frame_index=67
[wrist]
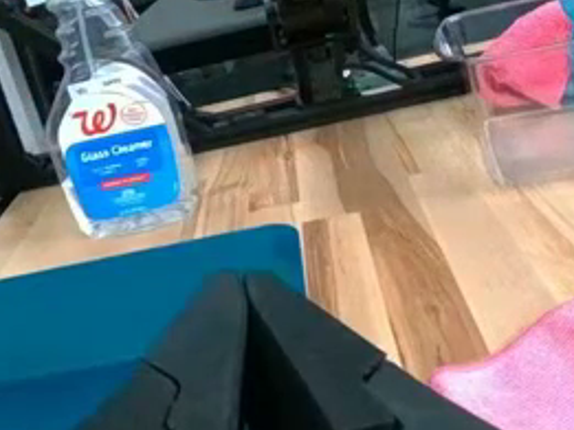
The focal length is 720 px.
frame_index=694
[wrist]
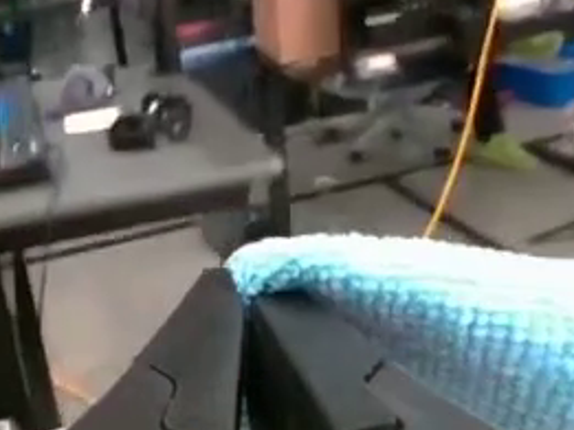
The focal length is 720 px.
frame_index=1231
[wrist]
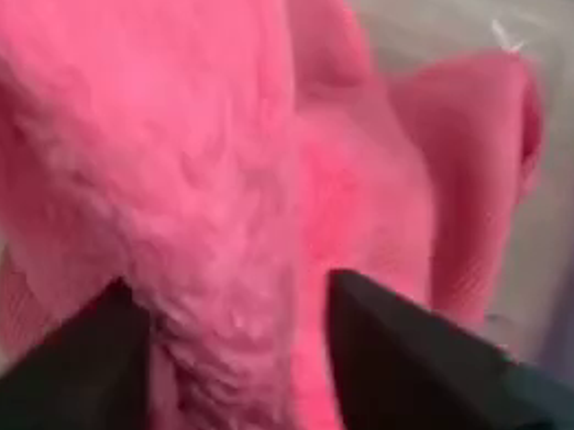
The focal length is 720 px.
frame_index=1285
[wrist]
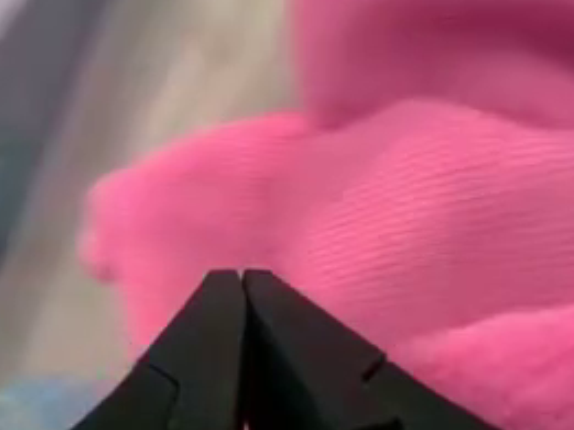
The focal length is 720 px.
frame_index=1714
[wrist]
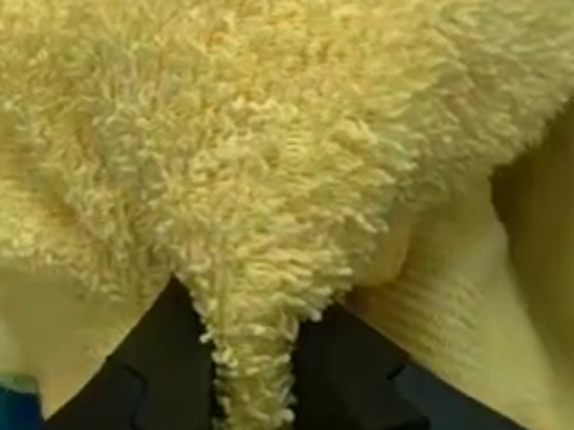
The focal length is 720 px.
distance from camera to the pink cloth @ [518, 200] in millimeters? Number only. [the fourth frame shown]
126
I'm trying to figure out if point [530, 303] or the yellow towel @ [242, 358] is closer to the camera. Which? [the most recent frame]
yellow towel @ [242, 358]
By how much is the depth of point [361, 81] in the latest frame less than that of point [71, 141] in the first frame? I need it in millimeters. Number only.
498
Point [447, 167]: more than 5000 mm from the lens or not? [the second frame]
No
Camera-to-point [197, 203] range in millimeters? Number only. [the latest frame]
87
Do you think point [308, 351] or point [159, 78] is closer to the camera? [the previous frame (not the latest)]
point [308, 351]
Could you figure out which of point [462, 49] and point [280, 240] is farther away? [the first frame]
point [462, 49]
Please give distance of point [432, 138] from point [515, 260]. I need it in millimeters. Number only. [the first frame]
231
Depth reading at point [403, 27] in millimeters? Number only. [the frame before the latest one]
144
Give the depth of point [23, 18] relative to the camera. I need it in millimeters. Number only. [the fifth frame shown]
95
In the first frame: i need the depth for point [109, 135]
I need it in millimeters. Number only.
583
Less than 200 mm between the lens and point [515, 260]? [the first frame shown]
No
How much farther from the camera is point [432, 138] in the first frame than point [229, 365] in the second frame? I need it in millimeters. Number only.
595
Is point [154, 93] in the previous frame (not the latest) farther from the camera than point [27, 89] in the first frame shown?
No
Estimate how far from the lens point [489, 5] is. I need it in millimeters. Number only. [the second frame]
2546
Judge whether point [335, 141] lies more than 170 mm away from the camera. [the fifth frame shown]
No
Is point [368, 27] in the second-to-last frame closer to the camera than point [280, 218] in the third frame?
No
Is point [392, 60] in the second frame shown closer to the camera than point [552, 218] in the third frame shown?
No
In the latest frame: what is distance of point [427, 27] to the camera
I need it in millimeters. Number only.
88
